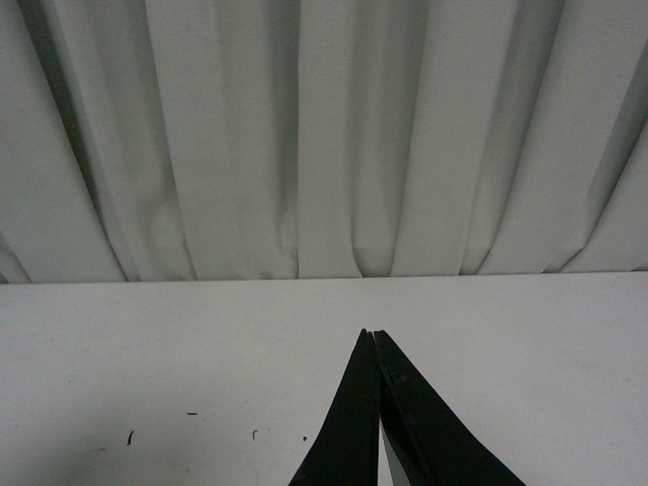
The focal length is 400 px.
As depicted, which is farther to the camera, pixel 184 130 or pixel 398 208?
pixel 398 208

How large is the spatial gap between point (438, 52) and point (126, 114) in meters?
0.328

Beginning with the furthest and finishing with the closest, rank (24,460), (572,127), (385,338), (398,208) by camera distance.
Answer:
(398,208) → (572,127) → (24,460) → (385,338)

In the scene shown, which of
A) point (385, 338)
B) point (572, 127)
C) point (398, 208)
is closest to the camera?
point (385, 338)

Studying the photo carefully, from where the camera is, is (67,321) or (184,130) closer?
(184,130)

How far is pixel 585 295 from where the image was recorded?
0.545m

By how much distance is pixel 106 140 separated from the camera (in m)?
0.433

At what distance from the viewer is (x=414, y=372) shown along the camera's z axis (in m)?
0.083

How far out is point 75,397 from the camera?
413mm

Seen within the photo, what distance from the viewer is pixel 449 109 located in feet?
1.377

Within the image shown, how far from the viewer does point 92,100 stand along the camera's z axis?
1.332 ft

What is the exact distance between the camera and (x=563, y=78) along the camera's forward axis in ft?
1.320

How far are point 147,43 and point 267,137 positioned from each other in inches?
5.78

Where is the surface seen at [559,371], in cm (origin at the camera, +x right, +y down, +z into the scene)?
(25.6, 13.4, 43.5)

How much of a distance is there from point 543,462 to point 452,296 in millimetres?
233

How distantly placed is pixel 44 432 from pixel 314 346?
0.908ft

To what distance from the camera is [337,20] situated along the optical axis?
369mm

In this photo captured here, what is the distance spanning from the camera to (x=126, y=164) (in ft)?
1.504

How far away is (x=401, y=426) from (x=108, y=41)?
449mm

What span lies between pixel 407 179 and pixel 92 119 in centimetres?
34.6

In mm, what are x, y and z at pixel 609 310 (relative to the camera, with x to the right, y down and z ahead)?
(369, 81, 518)

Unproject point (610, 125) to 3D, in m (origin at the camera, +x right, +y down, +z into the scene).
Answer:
(0.306, -0.132, 0.428)

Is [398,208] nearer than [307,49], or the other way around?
[307,49]
